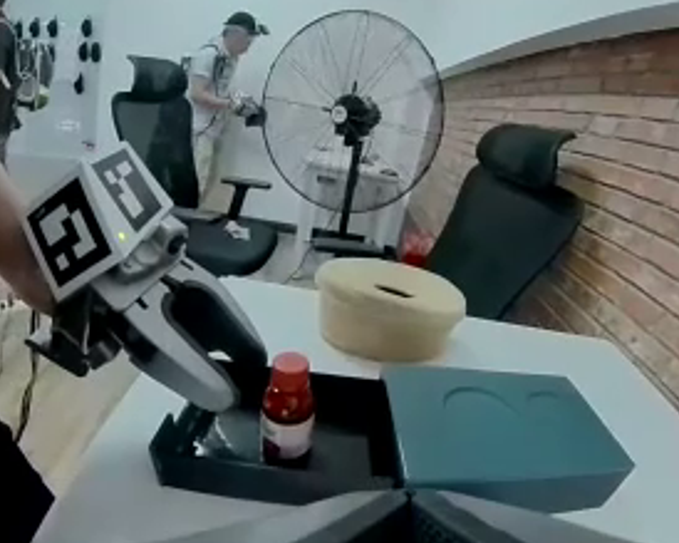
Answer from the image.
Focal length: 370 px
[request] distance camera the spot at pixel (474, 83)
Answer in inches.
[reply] It's about 75.6in away.
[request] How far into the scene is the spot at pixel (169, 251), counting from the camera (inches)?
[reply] The spot at pixel (169, 251) sits about 11.4in away.
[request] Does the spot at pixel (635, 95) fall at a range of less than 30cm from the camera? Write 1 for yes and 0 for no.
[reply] 0
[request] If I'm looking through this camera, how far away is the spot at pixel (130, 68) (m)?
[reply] I'd say 2.789m.
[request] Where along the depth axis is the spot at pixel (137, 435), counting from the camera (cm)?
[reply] The depth is 34.0cm.
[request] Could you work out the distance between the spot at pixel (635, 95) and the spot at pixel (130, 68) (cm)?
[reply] I'd say 341.0cm.
